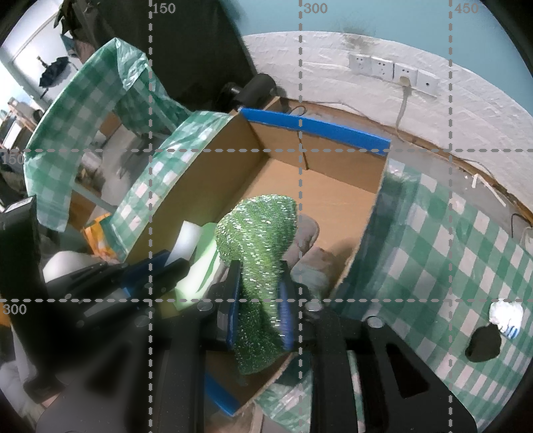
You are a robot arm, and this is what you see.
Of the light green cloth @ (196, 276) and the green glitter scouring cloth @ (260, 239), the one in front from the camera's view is the green glitter scouring cloth.
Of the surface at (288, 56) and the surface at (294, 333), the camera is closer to the surface at (294, 333).
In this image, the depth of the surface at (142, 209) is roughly 17.3 inches.
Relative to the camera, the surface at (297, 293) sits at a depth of 3.4 inches.
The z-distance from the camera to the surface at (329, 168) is 11.3 inches.
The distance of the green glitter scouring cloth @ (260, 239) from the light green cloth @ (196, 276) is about 8.6 inches.
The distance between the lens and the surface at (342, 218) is 10.7 inches.
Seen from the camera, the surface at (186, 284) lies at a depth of 11.2 inches.
